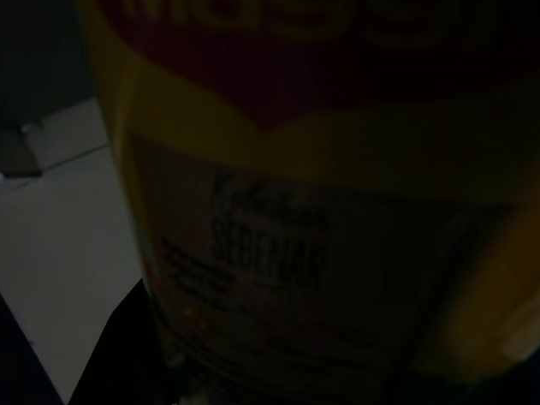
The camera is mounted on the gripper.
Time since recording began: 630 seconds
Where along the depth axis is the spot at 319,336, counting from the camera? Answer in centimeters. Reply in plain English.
About 6.3 centimeters from the camera.
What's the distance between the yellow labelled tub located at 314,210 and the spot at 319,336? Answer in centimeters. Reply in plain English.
Roughly 2.5 centimeters.
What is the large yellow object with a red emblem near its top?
It is a yellow container of a Maggi-branded product.
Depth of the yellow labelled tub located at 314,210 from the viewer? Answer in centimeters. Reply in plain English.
It's roughly 5.4 centimeters from the lens.
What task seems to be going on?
The camera is held right up close to an item, as if to pick it up or inspect it.
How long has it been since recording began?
It has been 630 seconds since recording began.
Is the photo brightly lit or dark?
Dark
